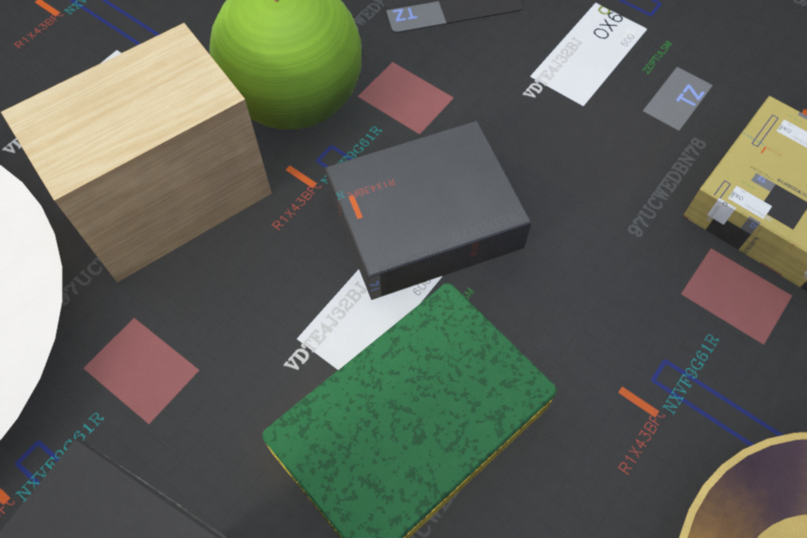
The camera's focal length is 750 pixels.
range to the sponge @ (409, 419) = 331 millimeters.
the block @ (144, 150) distance from viewpoint = 332 millimeters.
estimated depth of the box @ (426, 208) = 379 millimeters.
measured depth of the spot at (403, 462) = 323 millimeters.
the spot at (184, 163) camera depth = 353 millimeters.
depth reading for the spot at (250, 57) = 376 millimeters.
